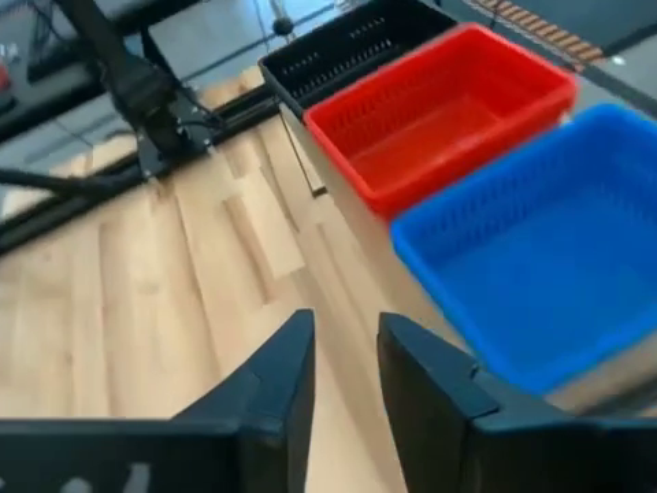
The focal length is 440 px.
If a curtain were drawn across the photo starting from the right edge, would the red basket located at <471, 95> be hidden before the centre is?
=> Yes.
With the camera held level facing south, which way from centre lies the blue basket located at <581, 240>, east or west?
=> West.
What sign is the blue basket located at <581, 240>'s horizontal offset from centre if rightward counts as positive, negative or positive?
=> Positive.
